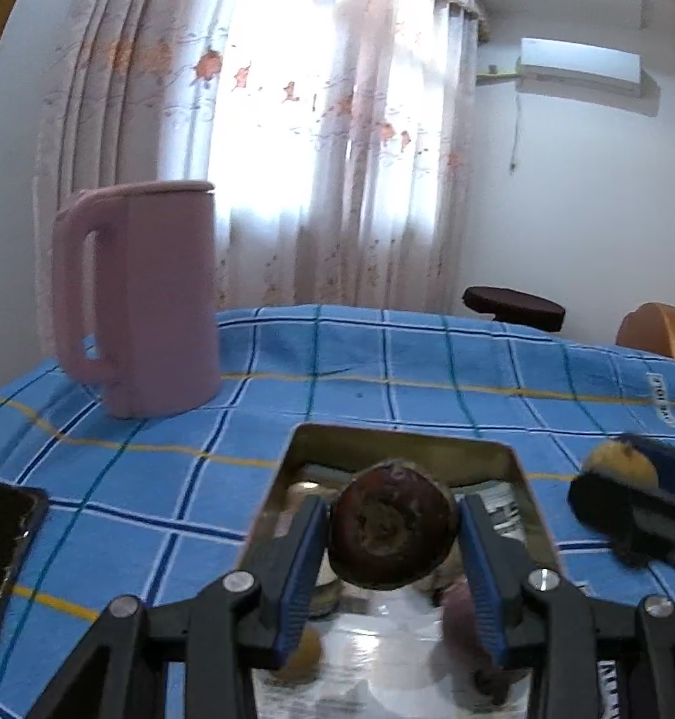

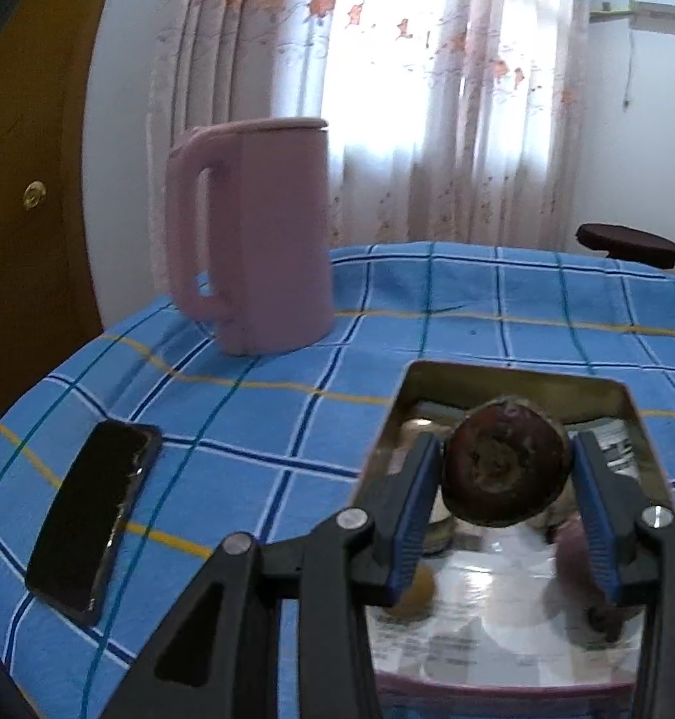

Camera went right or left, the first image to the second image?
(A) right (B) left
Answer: (B) left
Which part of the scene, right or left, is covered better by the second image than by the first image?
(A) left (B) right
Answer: (A) left
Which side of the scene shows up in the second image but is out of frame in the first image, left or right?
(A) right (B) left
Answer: (B) left
